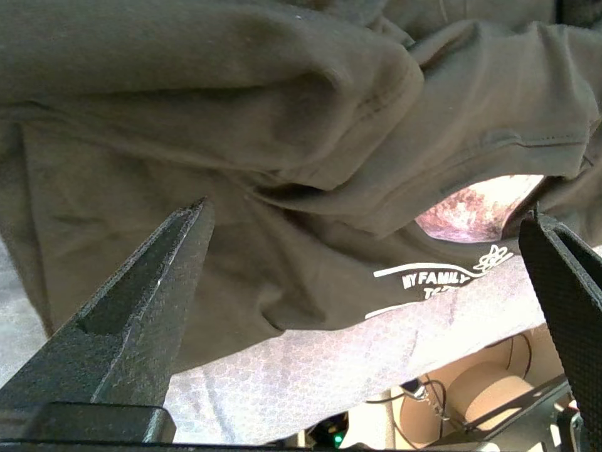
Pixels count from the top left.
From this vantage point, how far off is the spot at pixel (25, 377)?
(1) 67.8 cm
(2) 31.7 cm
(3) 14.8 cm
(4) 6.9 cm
(4)
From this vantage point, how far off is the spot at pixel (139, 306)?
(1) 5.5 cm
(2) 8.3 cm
(2)
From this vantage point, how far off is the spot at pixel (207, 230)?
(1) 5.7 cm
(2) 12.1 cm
(2)
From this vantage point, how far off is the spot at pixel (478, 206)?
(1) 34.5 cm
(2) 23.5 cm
(2)
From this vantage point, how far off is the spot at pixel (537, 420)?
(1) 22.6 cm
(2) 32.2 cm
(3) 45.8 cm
(3)
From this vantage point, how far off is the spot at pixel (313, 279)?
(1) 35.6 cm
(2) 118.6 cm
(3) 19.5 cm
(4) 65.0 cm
(3)
